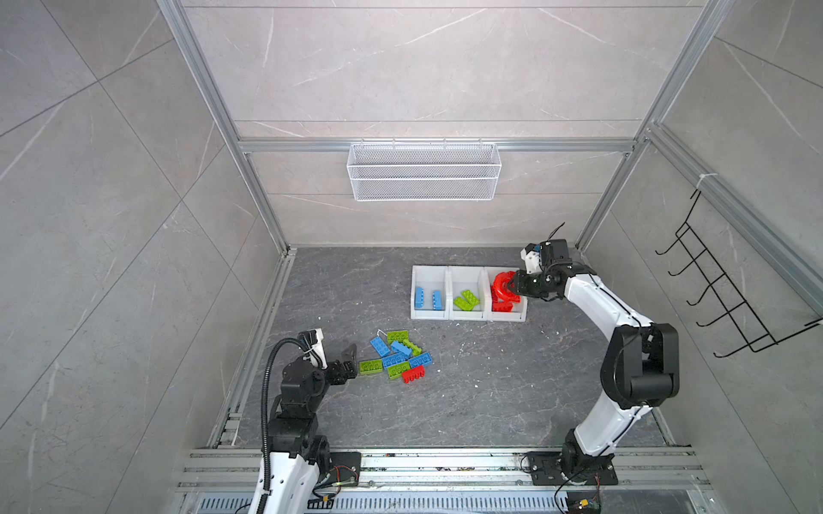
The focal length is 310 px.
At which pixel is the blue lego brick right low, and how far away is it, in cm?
(437, 300), 103.1 cm
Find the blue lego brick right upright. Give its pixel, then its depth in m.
(419, 292), 1.051 m
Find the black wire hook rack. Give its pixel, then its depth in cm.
(716, 280), 68.9 cm
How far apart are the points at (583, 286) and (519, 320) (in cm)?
39.0
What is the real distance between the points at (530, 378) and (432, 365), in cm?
28.5
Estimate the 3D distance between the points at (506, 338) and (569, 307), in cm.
26.1
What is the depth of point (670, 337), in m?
0.49
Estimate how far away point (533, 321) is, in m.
1.02
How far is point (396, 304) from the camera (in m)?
1.06
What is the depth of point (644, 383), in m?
0.49
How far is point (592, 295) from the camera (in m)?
0.60
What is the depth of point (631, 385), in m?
0.49
